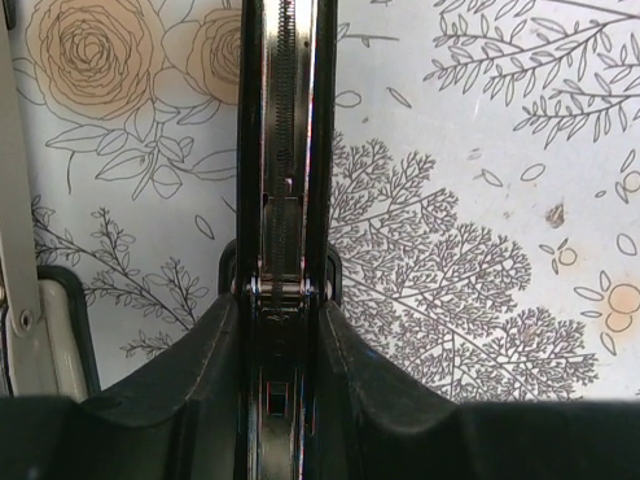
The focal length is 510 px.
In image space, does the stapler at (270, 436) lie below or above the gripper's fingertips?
below
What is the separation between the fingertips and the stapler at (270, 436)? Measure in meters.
about 0.035 meters
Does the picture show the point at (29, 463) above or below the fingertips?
below
